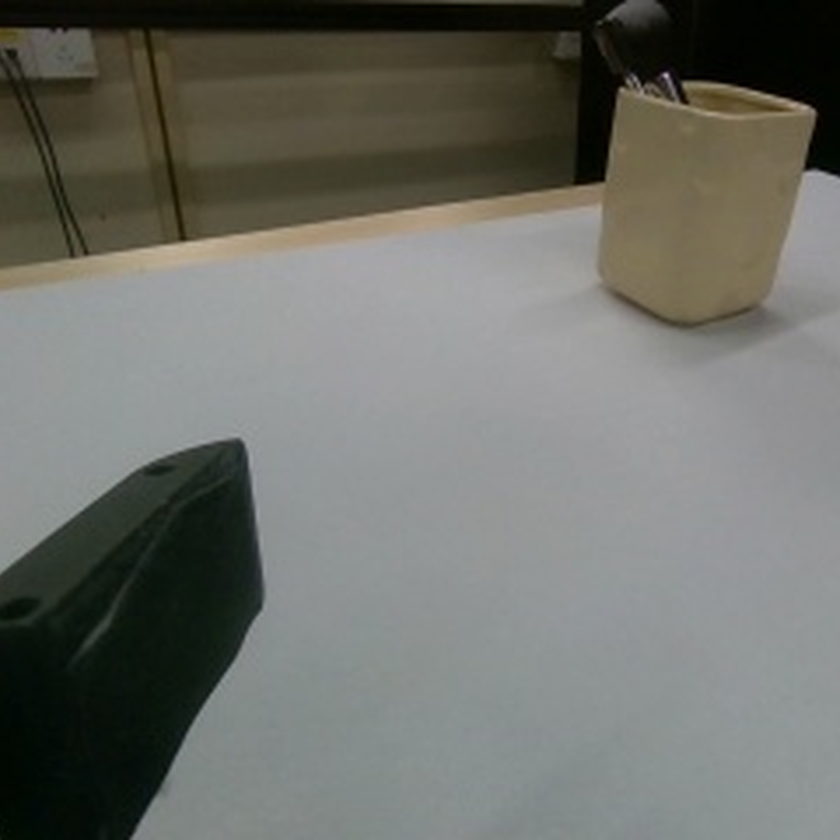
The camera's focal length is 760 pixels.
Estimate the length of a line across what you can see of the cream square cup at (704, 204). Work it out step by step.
Actual size ≈ 9.9 cm
Endpoints: (605, 181), (789, 224)
Size in pixels = √((789 - 605)² + (224 - 181)²) = 189 px
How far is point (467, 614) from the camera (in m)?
0.228
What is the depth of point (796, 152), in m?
0.376
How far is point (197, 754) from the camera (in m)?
0.184
